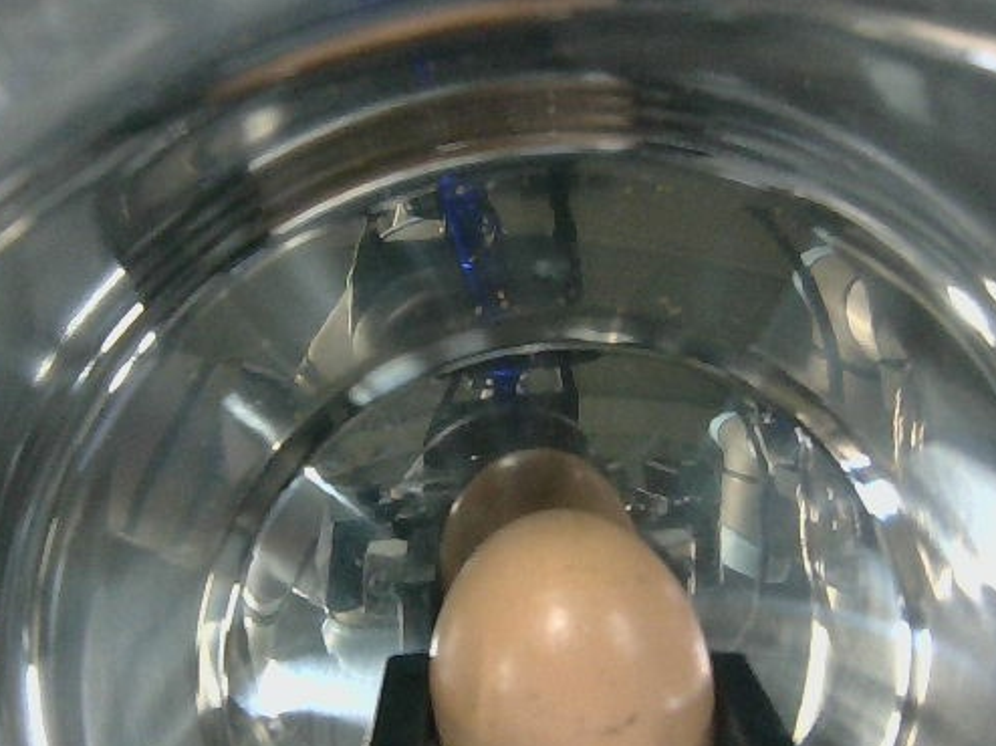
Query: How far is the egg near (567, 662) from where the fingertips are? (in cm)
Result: ~3.8 centimetres
